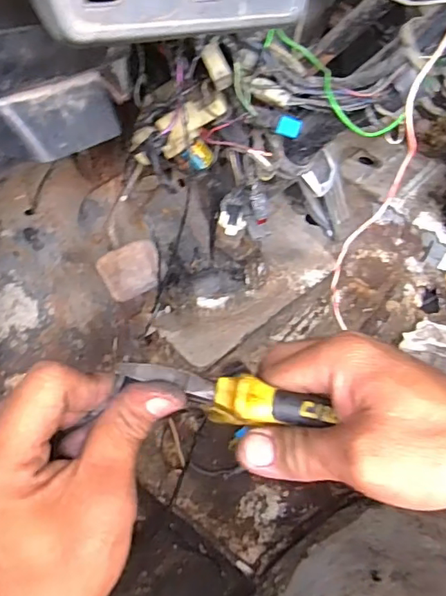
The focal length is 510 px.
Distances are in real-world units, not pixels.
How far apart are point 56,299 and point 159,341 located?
13.3cm

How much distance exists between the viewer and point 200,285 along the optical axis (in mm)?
657

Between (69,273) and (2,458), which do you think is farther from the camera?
(69,273)

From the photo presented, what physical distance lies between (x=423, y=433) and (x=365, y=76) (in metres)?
0.277

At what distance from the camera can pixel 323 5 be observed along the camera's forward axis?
19.34 inches

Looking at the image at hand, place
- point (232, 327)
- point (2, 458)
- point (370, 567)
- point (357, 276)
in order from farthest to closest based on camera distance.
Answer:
point (357, 276)
point (232, 327)
point (370, 567)
point (2, 458)

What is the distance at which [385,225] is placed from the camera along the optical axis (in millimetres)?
817

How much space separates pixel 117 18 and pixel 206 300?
1.546 feet

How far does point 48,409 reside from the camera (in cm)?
22.7

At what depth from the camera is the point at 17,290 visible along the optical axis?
1.906 ft

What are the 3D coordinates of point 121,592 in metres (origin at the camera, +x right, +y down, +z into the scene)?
(-0.093, 0.264, 0.533)

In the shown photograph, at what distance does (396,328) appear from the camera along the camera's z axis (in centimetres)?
70.7

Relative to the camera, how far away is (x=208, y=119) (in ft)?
1.353

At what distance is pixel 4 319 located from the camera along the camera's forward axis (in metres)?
0.568

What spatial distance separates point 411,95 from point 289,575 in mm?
370

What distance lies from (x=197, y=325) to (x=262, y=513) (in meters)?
0.224

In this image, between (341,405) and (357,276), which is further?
(357,276)

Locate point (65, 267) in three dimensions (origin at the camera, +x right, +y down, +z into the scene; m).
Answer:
(-0.188, -0.044, 0.619)

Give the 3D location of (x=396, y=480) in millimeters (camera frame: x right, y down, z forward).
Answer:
(74, 74, 228)

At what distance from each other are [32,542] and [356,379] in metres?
0.150

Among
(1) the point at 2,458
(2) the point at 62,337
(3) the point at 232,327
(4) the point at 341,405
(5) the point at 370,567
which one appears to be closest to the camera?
(1) the point at 2,458

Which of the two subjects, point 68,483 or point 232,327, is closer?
point 68,483

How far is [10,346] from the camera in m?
0.569
